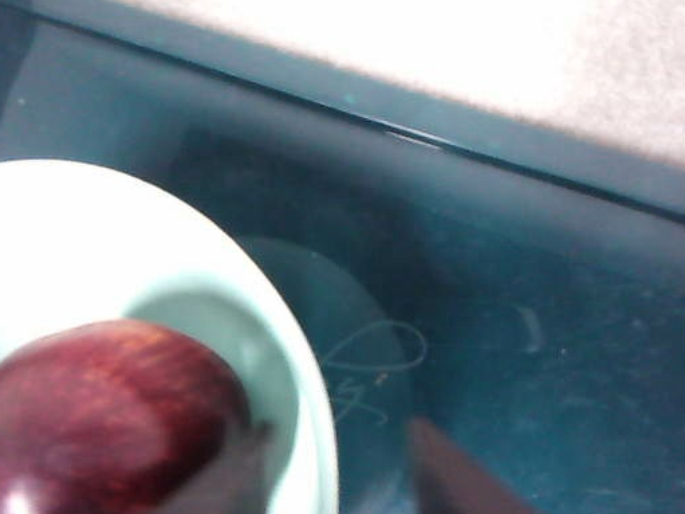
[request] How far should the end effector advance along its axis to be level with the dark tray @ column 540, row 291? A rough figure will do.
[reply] Around 32 millimetres
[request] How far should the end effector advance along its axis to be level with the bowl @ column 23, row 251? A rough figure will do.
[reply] Around 20 millimetres
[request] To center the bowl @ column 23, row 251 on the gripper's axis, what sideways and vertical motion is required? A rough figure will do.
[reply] 68 millimetres left, 34 millimetres up
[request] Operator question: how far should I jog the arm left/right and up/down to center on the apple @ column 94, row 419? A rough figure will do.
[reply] 44 millimetres left, 13 millimetres up
